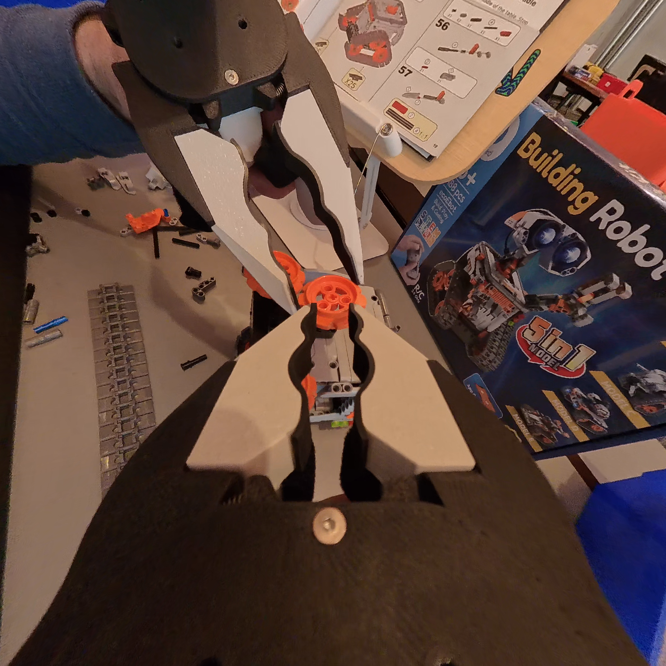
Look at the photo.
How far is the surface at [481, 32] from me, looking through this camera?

250 millimeters.

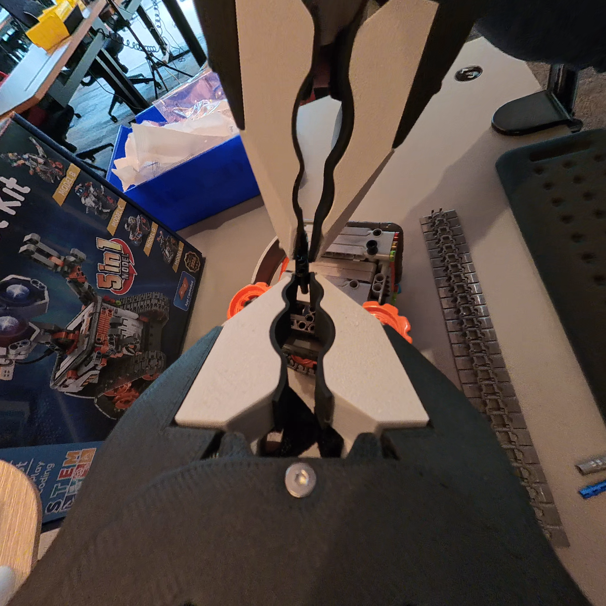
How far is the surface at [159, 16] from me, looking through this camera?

2651 millimeters.

